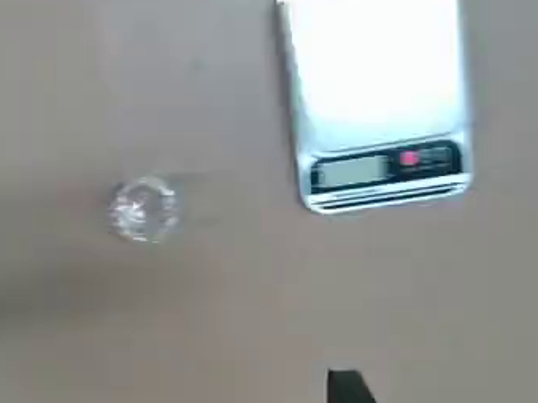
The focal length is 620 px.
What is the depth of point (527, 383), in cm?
58.2
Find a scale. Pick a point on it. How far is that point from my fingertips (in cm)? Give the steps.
Where the fingertips would meet: at (152, 375), depth: about 15.6 cm
Scale: at (372, 37), depth: about 51.0 cm
Ahead = object depth - fingertip depth = 51.0 - 15.6 = 35.4 cm
Right of the fingertips: about 16.3 cm
Down from the fingertips: about -15.7 cm
Distance = sqrt(ahead^2 + right^2 + down^2) = sqrt(35.4^2 + 16.3^2 + (-15.7)^2) = 42.0 cm
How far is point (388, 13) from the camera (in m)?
0.507
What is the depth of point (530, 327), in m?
0.575
